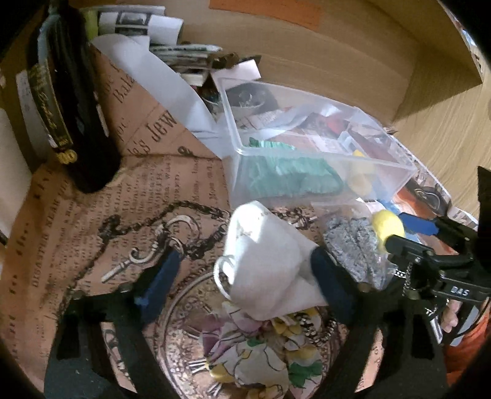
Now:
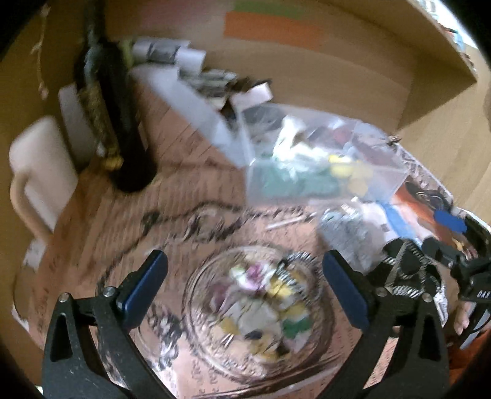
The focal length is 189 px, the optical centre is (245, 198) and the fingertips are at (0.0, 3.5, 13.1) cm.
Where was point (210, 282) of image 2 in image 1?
[188, 318]
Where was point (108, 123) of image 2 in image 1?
[58, 108]
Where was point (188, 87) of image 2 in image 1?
[160, 61]
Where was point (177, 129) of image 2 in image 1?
[144, 109]
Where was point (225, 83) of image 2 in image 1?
[205, 56]
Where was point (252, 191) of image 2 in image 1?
[237, 188]
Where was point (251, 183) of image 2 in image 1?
[236, 178]
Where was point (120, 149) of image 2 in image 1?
[71, 139]
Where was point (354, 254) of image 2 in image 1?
[367, 271]
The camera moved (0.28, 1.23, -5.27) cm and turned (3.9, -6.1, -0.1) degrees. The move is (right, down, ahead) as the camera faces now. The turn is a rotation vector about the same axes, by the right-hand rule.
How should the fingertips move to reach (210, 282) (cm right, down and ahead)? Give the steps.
Same point in image 1: (188, 318)
Lens distortion: too large to triangulate
Depth ~ 15.3 cm
Right of the camera ~ -3.1 cm
Down from the camera ~ 7.5 cm
Offset = (right, down, depth) - fingertips = (-3.1, 7.5, 15.3) - (0.0, 3.5, 13.1) = (-3.1, 4.0, 2.2) cm
Between the fingers? no
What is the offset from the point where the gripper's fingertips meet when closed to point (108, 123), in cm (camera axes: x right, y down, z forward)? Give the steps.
Same point in image 1: (58, 108)
Lens distortion: too large to triangulate
Depth ~ 16.1 cm
Right of the camera ~ -15.7 cm
Down from the camera ~ -8.6 cm
Offset = (right, down, depth) - fingertips = (-15.7, -8.6, 16.1) - (0.0, 3.5, 13.1) = (-15.7, -12.1, 3.0) cm
Between the fingers? no
